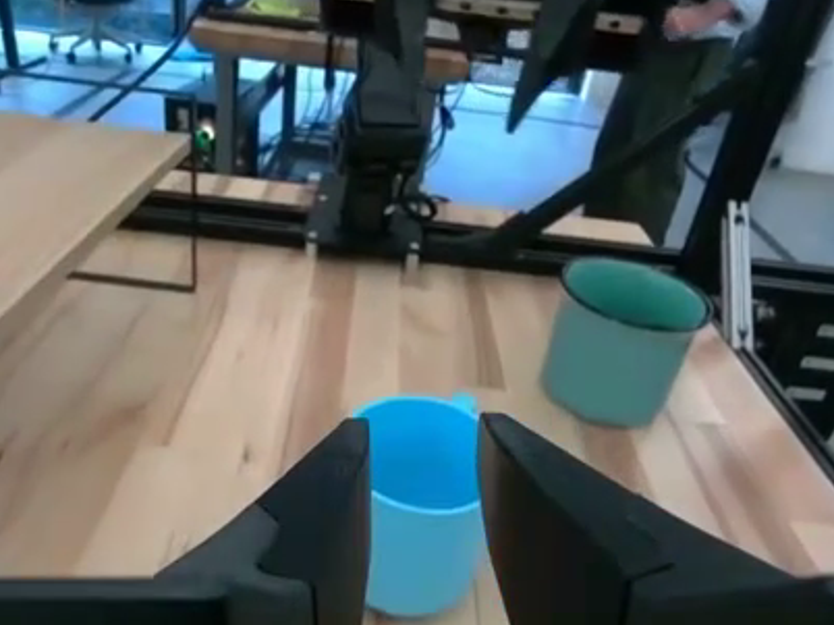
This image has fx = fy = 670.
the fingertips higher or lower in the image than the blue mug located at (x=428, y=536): Higher.
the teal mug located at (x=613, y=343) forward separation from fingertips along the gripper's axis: 34.9 centimeters.
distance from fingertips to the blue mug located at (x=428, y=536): 21.6 centimeters.
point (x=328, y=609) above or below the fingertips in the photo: Below.
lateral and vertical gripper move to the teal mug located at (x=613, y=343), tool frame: 16.9 centimeters to the right, then 11.7 centimeters down.
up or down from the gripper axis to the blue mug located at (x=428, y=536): Down.
